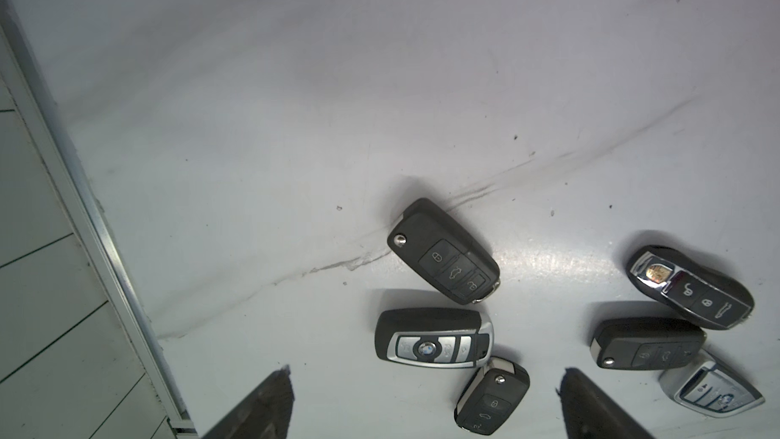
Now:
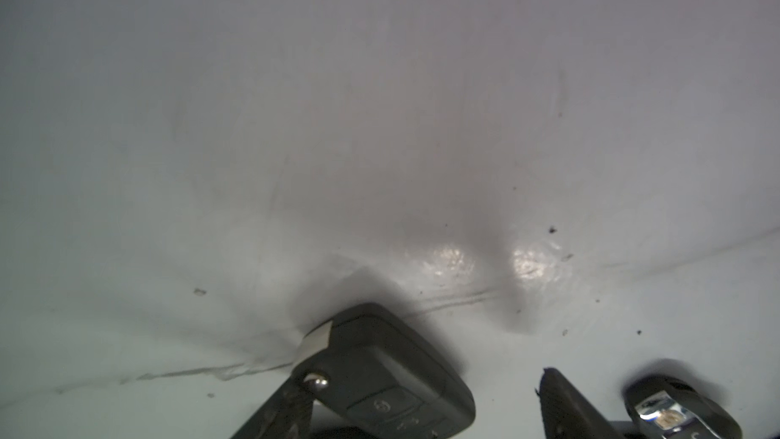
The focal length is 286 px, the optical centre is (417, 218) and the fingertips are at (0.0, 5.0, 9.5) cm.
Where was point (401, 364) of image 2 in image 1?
[441, 226]
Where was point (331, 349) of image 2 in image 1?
[404, 219]
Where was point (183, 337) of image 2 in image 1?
[331, 239]
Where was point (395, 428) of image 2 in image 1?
[448, 277]
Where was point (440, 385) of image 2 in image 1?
[468, 244]
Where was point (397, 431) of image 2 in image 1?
[450, 280]
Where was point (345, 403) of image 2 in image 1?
[417, 257]
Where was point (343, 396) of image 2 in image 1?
[415, 251]
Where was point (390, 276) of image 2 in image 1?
[431, 184]
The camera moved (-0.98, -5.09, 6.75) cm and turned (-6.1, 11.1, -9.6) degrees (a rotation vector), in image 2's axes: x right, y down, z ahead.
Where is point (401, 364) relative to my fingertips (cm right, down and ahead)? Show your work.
Match in image 1: (441, 226)
Lens distortion: small
With the camera's turn undone = (441, 226) rotated by (6.1, -11.1, 9.6) degrees = (386, 195)
Parallax in y = 195 − 364 = -169 px
Pixels from centre = 195 − 218 = -23 px
Depth = (focal length × move down − pixels from centre × move ahead) / parallax = (286 × (-5.09) − (-23) × 6.75) / (-169) = (-1455.74 − (-155.25)) / (-169) = -1300.49 / (-169) = 7.7 cm
Right of the camera ≈ -0.4 cm
Down from the camera ≈ 3.7 cm
Offset = (right, down, depth) − fingertips = (-0.4, 3.7, 7.7) − (0.0, 5.0, 9.5) = (-0.4, -1.3, -1.8) cm
Between the fingers? no
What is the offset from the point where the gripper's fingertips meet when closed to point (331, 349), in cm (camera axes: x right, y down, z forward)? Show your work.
Match in image 1: (404, 219)
Lens distortion: small
With the camera's turn undone = (404, 219) rotated by (6.1, -11.1, 9.6) degrees = (350, 181)
Parallax in y = 181 − 349 = -168 px
Pixels from centre = 181 − 218 = -37 px
Depth = (focal length × move down − pixels from centre × move ahead) / parallax = (286 × (-5.09) − (-37) × 6.75) / (-168) = (-1455.74 − (-249.75)) / (-168) = -1205.99 / (-168) = 7.2 cm
Right of the camera ≈ -2.2 cm
Down from the camera ≈ 3.1 cm
Offset = (right, down, depth) − fingertips = (-2.2, 3.1, 7.2) − (0.0, 5.0, 9.5) = (-2.2, -1.9, -2.3) cm
Between the fingers? no
